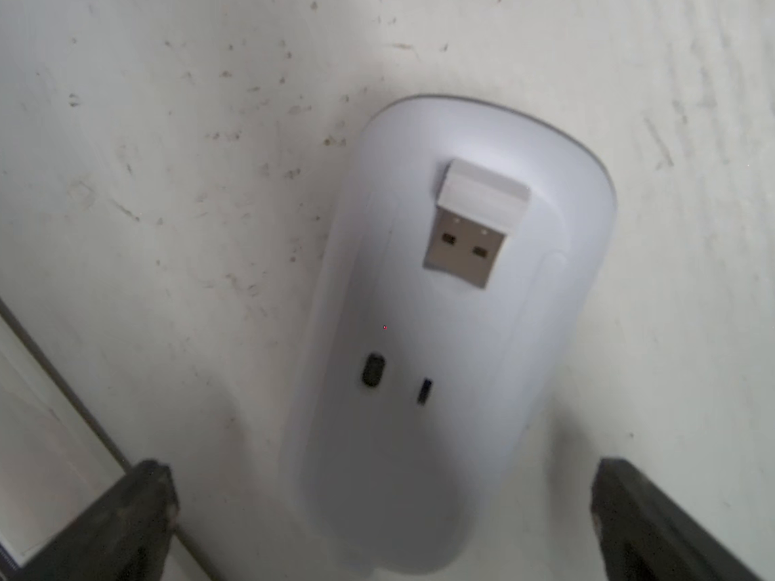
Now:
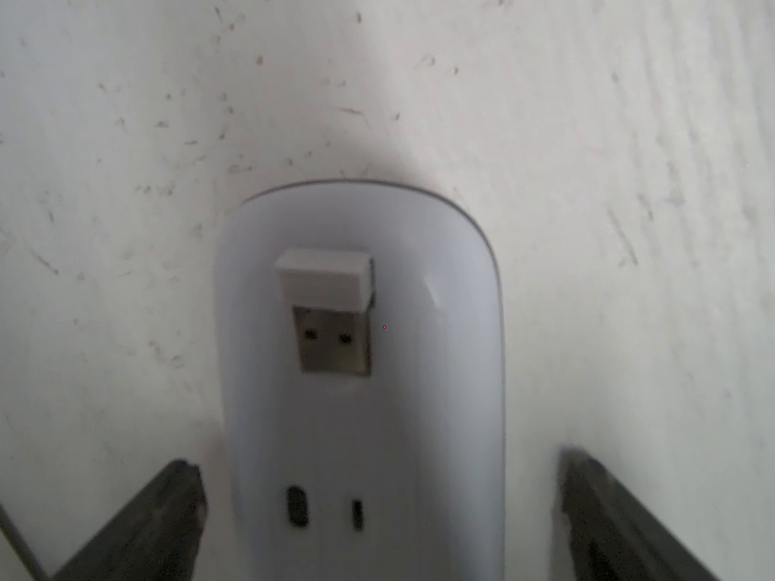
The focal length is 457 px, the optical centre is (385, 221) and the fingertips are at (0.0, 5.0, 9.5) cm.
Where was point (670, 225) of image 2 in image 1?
[703, 127]
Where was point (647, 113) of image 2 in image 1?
[681, 23]
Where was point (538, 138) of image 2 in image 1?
[578, 55]
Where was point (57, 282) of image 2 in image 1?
[138, 228]
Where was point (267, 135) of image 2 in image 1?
[325, 75]
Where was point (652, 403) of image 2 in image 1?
[687, 291]
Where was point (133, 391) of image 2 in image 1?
[213, 320]
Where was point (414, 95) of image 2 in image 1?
[461, 26]
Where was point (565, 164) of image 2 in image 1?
[604, 78]
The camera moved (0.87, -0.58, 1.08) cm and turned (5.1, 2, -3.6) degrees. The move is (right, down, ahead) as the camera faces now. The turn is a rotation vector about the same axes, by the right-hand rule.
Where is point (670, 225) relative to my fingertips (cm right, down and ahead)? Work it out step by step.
In image 1: (703, 127)
Lens distortion: small, but non-square pixels can throw off triangulation
Depth by eye ≈ 8.1 cm
Right of the camera = (x − centre x) × depth / focal length = (670 − 385) × 8.1 / 457 = 5.1 cm
Down from the camera = (y − centre y) × depth / focal length = (225 − 221) × 8.1 / 457 = 0.1 cm
Offset = (right, down, depth) − fingertips = (5.1, 0.1, 8.1) − (0.0, 5.0, 9.5) = (5.1, -4.9, -1.4) cm
Between the fingers? no
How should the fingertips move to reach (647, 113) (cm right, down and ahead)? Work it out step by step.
In image 1: (681, 23)
Lens distortion: small, but non-square pixels can throw off triangulation
Depth by eye ≈ 7.8 cm
Right of the camera = (x − centre x) × depth / focal length = (647 − 385) × 7.8 / 457 = 4.5 cm
Down from the camera = (y − centre y) × depth / focal length = (113 − 221) × 7.8 / 457 = -1.8 cm
Offset = (right, down, depth) − fingertips = (4.5, -1.8, 7.8) − (0.0, 5.0, 9.5) = (4.5, -6.8, -1.7) cm
Between the fingers? no
